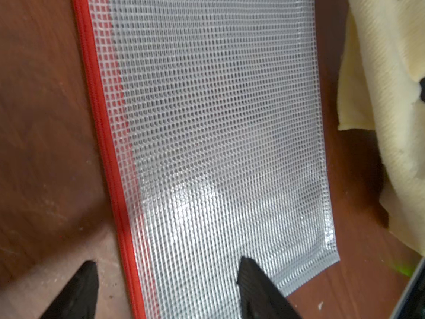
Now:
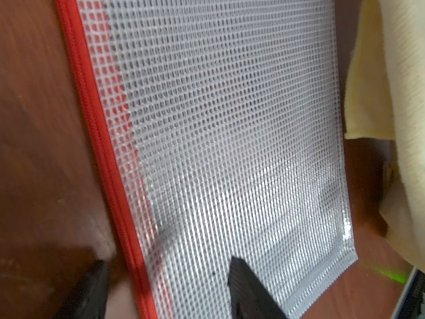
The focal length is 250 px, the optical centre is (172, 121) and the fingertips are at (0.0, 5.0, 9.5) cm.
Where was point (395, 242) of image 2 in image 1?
[395, 229]
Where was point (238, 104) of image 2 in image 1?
[222, 99]
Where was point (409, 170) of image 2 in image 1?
[387, 152]
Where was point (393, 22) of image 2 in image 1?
[363, 31]
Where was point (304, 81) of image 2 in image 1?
[286, 86]
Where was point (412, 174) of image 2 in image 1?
[389, 155]
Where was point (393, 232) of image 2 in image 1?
[393, 220]
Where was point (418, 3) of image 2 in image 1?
[382, 15]
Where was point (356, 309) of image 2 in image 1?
[354, 293]
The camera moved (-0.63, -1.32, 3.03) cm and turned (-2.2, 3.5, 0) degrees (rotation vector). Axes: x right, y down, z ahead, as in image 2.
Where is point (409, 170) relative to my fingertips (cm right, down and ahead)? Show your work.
In image 1: (387, 152)
Lens distortion: small
Without the rotation = (387, 152) rotated by (2.2, -3.5, 0) degrees = (361, 141)
Disparity in x = 361 − 409 = -48 px
Pixels from centre = 361 − 172 = 189 px
Depth = (focal length × move right − pixels from centre × move ahead) ÷ disparity = (250 × (-0.63) − 189 × 3.03) ÷ (-48) = (-157.5 − 572.67) ÷ (-48) = -730.17 ÷ (-48) = 15.2 cm
Right of the camera ≈ 14.5 cm
Down from the camera ≈ 2.7 cm
Offset = (right, down, depth) − fingertips = (14.5, 2.7, 15.2) − (0.0, 5.0, 9.5) = (14.5, -2.3, 5.7) cm
Is that point where the fingertips would close? no
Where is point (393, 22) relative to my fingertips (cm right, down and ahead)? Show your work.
In image 1: (363, 31)
Lens distortion: small
Without the rotation = (363, 31) rotated by (2.2, -3.5, 0) degrees = (342, 24)
Disparity in x = 342 − 393 = -51 px
Pixels from centre = 342 − 172 = 170 px
Depth = (focal length × move right − pixels from centre × move ahead) ÷ disparity = (250 × (-0.63) − 170 × 3.03) ÷ (-51) = (-157.5 − 515.1) ÷ (-51) = -672.6 ÷ (-51) = 13.2 cm
Right of the camera ≈ 11.7 cm
Down from the camera ≈ -4.9 cm
Offset = (right, down, depth) − fingertips = (11.7, -4.9, 13.2) − (0.0, 5.0, 9.5) = (11.7, -9.9, 3.7) cm
Is that point where the fingertips would close? no
